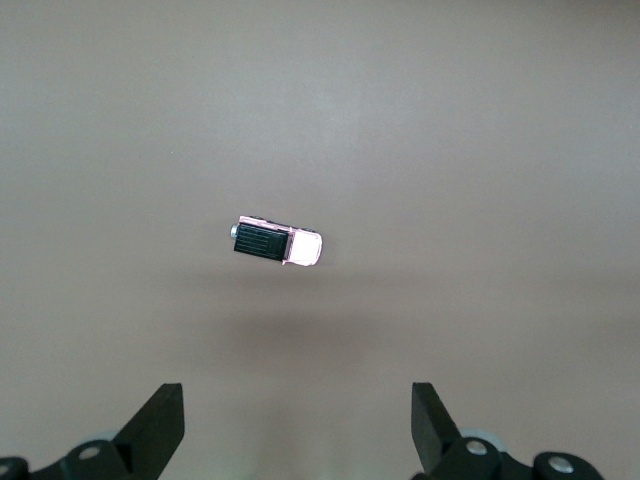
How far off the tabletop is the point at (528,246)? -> 0.0 centimeters
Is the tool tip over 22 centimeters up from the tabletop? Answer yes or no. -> Yes
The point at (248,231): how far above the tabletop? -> 4.8 centimeters
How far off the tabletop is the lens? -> 58.4 centimeters
